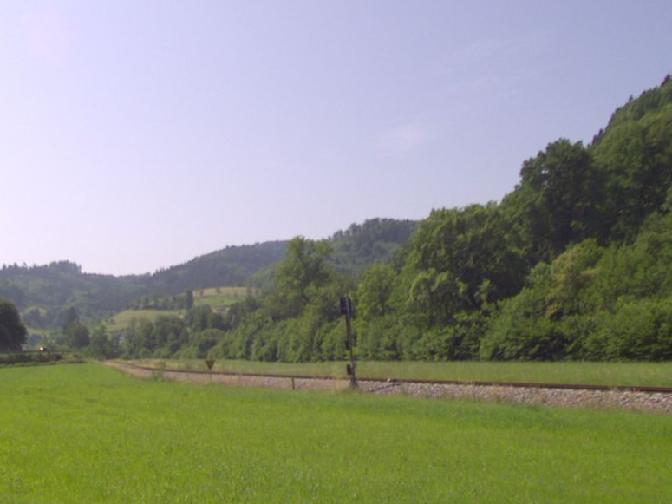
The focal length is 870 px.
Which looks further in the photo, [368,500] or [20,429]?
[20,429]

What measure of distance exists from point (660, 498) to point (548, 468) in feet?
9.81

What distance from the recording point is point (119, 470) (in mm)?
15400

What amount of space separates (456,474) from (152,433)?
1064 centimetres

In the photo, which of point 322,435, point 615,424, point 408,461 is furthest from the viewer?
point 615,424

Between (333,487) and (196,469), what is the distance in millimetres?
3549

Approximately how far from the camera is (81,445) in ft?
65.6

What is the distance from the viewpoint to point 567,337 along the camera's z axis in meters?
77.2

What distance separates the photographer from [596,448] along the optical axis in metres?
17.0

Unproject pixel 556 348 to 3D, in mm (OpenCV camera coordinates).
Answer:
(19118, 8344, 77473)

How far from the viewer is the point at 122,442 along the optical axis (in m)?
20.2

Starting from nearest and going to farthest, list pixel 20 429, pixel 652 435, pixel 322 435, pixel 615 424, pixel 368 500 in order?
pixel 368 500, pixel 652 435, pixel 322 435, pixel 615 424, pixel 20 429

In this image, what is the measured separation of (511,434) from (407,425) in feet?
11.9

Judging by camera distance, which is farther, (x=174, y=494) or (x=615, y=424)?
(x=615, y=424)

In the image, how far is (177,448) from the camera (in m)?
18.2

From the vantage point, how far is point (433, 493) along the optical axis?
11.9 meters

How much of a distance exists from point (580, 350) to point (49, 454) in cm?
6460

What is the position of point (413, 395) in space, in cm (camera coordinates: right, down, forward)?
(346, 636, 3946)

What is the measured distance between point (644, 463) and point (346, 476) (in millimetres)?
5110

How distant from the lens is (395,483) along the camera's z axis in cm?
1299

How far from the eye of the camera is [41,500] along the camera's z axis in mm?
12200

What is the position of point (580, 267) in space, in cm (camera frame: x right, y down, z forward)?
(2179, 157, 8067)
